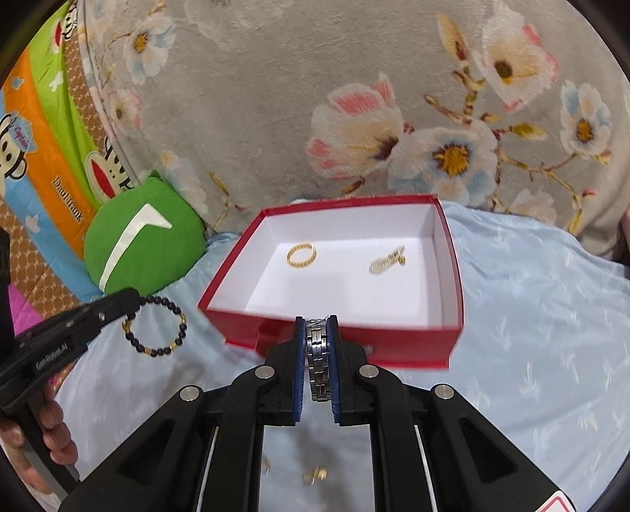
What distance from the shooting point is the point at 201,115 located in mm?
371

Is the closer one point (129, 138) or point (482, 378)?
point (482, 378)

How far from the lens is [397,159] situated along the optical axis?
383mm

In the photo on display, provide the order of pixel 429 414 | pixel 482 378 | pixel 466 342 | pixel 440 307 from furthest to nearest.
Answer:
pixel 440 307 → pixel 466 342 → pixel 482 378 → pixel 429 414

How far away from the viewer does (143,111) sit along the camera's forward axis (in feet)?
1.176

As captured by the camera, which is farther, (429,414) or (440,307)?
(440,307)

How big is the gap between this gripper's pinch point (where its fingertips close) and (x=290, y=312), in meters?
0.251

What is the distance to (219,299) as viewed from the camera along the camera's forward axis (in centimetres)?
34.5

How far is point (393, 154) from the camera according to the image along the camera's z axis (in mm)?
377

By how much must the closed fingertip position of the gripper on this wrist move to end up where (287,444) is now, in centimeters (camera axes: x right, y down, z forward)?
(-3.3, 16.1, 8.5)

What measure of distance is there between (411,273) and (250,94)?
403 millimetres

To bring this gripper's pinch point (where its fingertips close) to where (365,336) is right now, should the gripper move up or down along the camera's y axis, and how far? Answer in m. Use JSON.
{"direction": "down", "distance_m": 0.035}

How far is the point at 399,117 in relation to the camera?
319mm

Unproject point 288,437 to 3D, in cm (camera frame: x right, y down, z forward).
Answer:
(-3.1, 19.2, 22.2)

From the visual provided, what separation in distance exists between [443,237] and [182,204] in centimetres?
58.0

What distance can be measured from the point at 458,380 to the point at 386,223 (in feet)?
0.929

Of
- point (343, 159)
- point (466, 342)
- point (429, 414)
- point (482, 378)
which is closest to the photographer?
point (429, 414)

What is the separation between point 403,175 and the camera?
405 millimetres

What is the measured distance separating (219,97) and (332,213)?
0.306 metres

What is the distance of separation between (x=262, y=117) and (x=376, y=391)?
0.438 m

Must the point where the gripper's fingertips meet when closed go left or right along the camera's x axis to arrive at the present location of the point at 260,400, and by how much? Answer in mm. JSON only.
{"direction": "left", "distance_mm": 18}

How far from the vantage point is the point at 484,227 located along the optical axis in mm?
358

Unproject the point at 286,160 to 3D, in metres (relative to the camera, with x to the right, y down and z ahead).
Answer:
(-0.058, -0.198, 0.435)

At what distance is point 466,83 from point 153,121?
60.1cm

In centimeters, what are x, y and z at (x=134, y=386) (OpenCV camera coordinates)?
(-31.7, 21.1, 29.7)

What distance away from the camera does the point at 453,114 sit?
28.3 centimetres

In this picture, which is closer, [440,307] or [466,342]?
[466,342]
